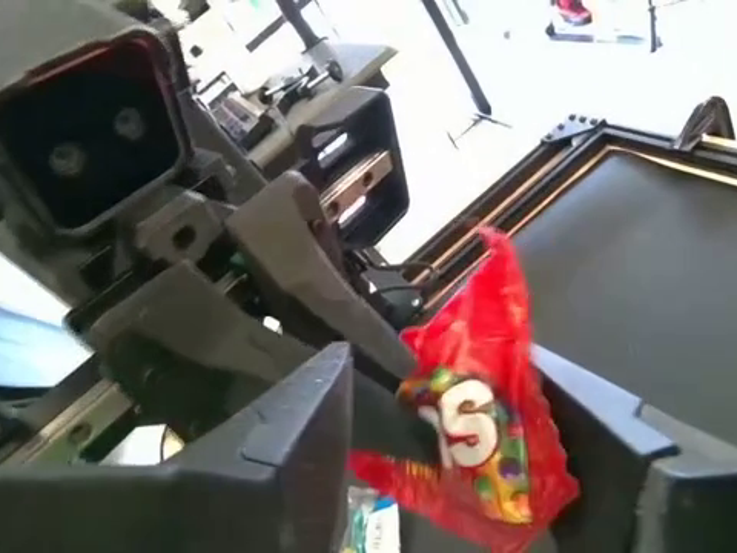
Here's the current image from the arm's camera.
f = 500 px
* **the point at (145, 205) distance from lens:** 5.8 inches
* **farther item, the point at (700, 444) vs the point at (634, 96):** the point at (634, 96)
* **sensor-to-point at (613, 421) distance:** 2.6 inches
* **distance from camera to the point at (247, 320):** 5.0 inches
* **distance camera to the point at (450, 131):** 111.6 inches
